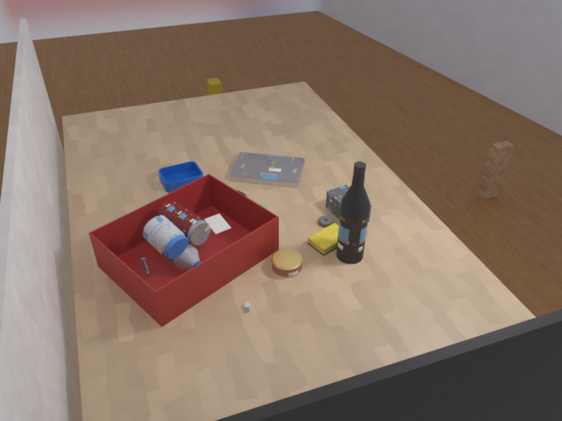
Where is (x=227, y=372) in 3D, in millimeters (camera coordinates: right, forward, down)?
(-118, 1158, 360)

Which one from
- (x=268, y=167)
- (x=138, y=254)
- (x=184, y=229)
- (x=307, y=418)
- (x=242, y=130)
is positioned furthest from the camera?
(x=242, y=130)

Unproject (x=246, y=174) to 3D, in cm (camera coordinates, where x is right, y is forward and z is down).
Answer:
(-11.5, 175.8, -12.2)

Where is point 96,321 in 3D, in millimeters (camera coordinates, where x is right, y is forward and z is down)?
(-450, 1271, 272)

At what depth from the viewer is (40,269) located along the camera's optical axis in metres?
1.143

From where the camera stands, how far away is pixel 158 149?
6.318 ft

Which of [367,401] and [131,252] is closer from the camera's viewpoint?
[367,401]

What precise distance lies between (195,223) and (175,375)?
39.4 cm

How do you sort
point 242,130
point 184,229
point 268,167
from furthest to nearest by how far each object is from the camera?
1. point 242,130
2. point 268,167
3. point 184,229

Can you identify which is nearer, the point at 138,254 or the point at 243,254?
the point at 243,254

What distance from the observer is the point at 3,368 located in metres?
0.723

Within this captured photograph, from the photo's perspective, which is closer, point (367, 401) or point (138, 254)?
point (367, 401)

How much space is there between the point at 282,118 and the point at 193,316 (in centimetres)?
108.4

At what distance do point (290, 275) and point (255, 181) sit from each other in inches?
18.26

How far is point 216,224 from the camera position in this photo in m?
1.422

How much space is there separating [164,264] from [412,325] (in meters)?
0.674

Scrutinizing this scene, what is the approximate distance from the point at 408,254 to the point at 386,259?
0.070 metres

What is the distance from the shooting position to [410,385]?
0.814 metres

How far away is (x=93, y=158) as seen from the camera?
1.875 m

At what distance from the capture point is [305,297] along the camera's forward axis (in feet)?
4.392

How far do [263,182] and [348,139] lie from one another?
1.437 feet

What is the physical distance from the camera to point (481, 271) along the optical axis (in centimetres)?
142.2

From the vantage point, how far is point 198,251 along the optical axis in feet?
4.835
